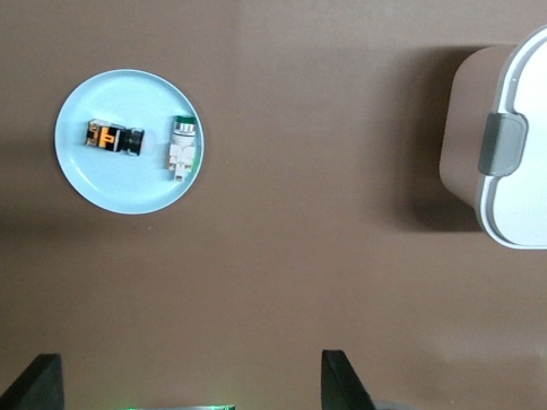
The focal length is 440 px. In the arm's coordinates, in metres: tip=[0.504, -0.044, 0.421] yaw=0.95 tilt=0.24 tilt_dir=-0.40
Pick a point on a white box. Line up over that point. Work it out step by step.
White box: pixel (523, 145)
Spot straight below the gripper: (196, 143)
Gap right in the picture ≈ 0.335 m
Gap up in the picture ≈ 0.013 m
Picture right, in the arm's axes = (cos(yaw), sin(yaw)) = (cos(0.95), sin(0.95)) = (0.582, 0.813)
Picture up, in the arm's axes = (-sin(yaw), cos(yaw)) = (-0.813, 0.582)
Move = gap right × picture right + gap up × picture up = 0.335 × (0.582, 0.813) + 0.013 × (-0.813, 0.582) = (0.184, 0.280) m
Target = tip + move = (0.504, -0.044) + (0.184, 0.280) = (0.688, 0.236) m
Distance to move = √(0.184² + 0.280²) = 0.335 m
Lined up to begin with (within 0.02 m)? 0.335 ≥ 0.02, so no
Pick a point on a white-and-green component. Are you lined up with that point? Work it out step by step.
White-and-green component: pixel (181, 145)
Spot straight below the gripper: (196, 143)
Gap right in the picture ≈ -0.019 m
Gap up in the picture ≈ 0.001 m
Picture right, in the arm's axes = (cos(yaw), sin(yaw)) = (cos(0.95), sin(0.95)) = (0.582, 0.813)
Picture up, in the arm's axes = (-sin(yaw), cos(yaw)) = (-0.813, 0.582)
Move = gap right × picture right + gap up × picture up = -0.019 × (0.582, 0.813) + 0.001 × (-0.813, 0.582) = (-0.012, -0.015) m
Target = tip + move = (0.504, -0.044) + (-0.012, -0.015) = (0.492, -0.059) m
Distance to move = √((-0.012)² + (-0.015)²) = 0.019 m
Lined up (within 0.02 m)? 0.019 < 0.02, so yes
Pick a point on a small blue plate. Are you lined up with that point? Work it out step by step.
Small blue plate: pixel (112, 181)
Spot straight below the gripper: (196, 143)
Gap right in the picture ≈ -0.114 m
Gap up in the picture ≈ -0.051 m
Picture right, in the arm's axes = (cos(yaw), sin(yaw)) = (cos(0.95), sin(0.95)) = (0.582, 0.813)
Picture up, in the arm's axes = (-sin(yaw), cos(yaw)) = (-0.813, 0.582)
Move = gap right × picture right + gap up × picture up = -0.114 × (0.582, 0.813) + (-0.051) × (-0.813, 0.582) = (-0.025, -0.122) m
Target = tip + move = (0.504, -0.044) + (-0.025, -0.122) = (0.479, -0.166) m
Distance to move = √((-0.025)² + (-0.122)²) = 0.125 m
Lined up (within 0.02 m)? 0.125 ≥ 0.02, so no
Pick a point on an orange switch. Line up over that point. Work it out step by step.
Orange switch: pixel (109, 138)
Spot straight below the gripper: (196, 143)
Gap right in the picture ≈ -0.107 m
Gap up in the picture ≈ 0.012 m
Picture right, in the arm's axes = (cos(yaw), sin(yaw)) = (cos(0.95), sin(0.95)) = (0.582, 0.813)
Picture up, in the arm's axes = (-sin(yaw), cos(yaw)) = (-0.813, 0.582)
Move = gap right × picture right + gap up × picture up = -0.107 × (0.582, 0.813) + 0.012 × (-0.813, 0.582) = (-0.072, -0.080) m
Target = tip + move = (0.504, -0.044) + (-0.072, -0.080) = (0.432, -0.124) m
Distance to move = √((-0.072)² + (-0.080)²) = 0.108 m
Lined up to begin with (within 0.02 m)? 0.108 ≥ 0.02, so no
